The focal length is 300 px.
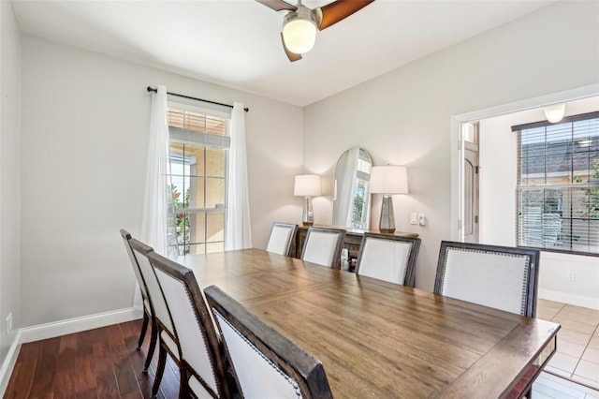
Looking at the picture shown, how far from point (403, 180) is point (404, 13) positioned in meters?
1.51

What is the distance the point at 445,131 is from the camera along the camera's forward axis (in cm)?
296

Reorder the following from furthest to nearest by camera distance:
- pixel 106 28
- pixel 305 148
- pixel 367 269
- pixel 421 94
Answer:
pixel 305 148 > pixel 421 94 > pixel 106 28 > pixel 367 269

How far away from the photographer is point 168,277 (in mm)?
1170

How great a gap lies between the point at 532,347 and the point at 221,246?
3.43 m

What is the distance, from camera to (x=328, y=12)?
1960 millimetres

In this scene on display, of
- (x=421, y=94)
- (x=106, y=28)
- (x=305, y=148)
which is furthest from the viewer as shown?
(x=305, y=148)

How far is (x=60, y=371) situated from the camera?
2.21 m

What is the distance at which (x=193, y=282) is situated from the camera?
101 cm

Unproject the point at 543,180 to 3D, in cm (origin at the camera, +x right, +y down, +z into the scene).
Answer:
(333, -26, 408)

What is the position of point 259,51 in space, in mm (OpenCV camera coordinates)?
(-400, -1484, 3002)

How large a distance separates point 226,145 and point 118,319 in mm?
2314

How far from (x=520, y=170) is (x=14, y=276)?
19.4ft

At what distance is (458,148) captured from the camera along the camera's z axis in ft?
9.46

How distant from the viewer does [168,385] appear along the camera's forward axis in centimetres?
204

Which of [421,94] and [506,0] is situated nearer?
[506,0]

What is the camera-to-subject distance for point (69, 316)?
2877mm

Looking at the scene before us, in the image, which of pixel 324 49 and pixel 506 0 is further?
pixel 324 49

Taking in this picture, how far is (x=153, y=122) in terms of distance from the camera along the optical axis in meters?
3.27

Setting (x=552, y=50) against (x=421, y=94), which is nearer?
(x=552, y=50)

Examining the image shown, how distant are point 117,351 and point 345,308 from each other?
7.18 feet

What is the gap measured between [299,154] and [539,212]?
3476 millimetres

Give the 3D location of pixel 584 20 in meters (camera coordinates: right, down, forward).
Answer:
(2.05, -1.29, 2.14)
